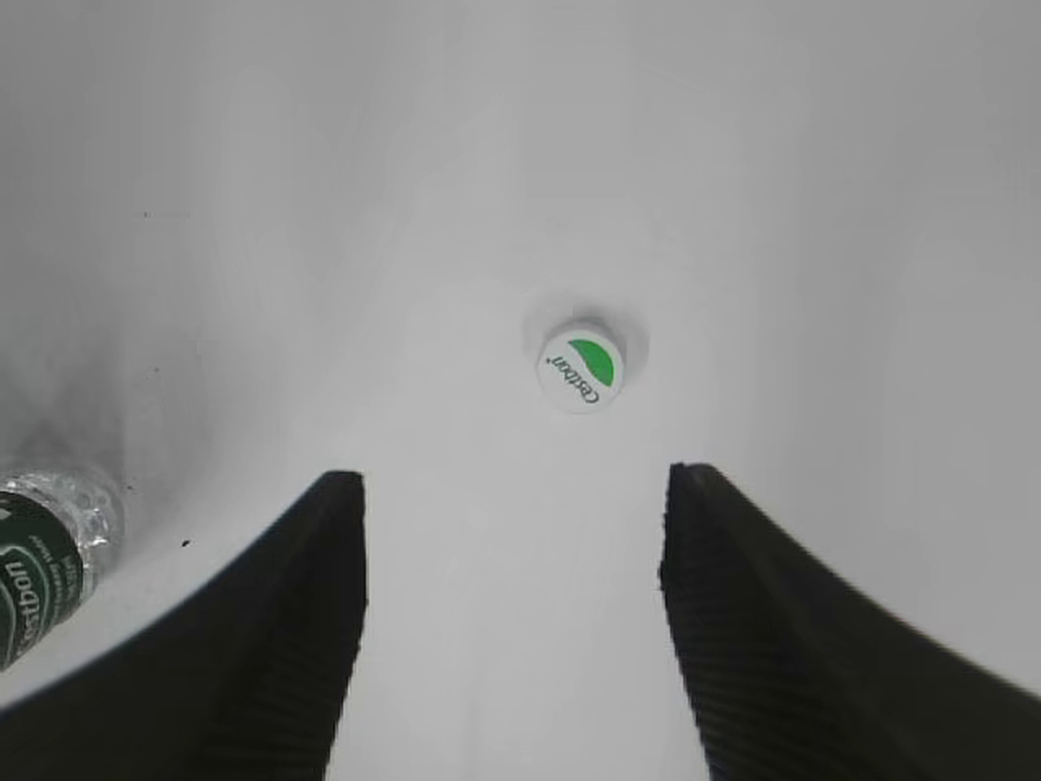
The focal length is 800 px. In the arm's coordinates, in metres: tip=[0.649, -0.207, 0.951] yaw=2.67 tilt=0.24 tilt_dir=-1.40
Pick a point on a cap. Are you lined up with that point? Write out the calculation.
Cap: pixel (581, 368)
Going straight down, the gripper lands at: (576, 325)
Error right in the picture ≈ 0.002 m
Error up in the picture ≈ -0.015 m
Picture right, in the arm's axes = (cos(yaw), sin(yaw)) = (cos(2.67), sin(2.67)) = (-0.891, 0.454)
Picture up, in the arm's axes = (-sin(yaw), cos(yaw)) = (-0.454, -0.891)
Move = error right × picture right + error up × picture up = 0.002 × (-0.891, 0.454) + (-0.015) × (-0.454, -0.891) = (0.005, 0.014) m
Target = tip + move = (0.649, -0.207) + (0.005, 0.014) = (0.654, -0.193) m
Distance to move = √(0.005² + 0.014²) = 0.015 m
Lined up (within 0.02 m)? 0.015 < 0.02, so yes
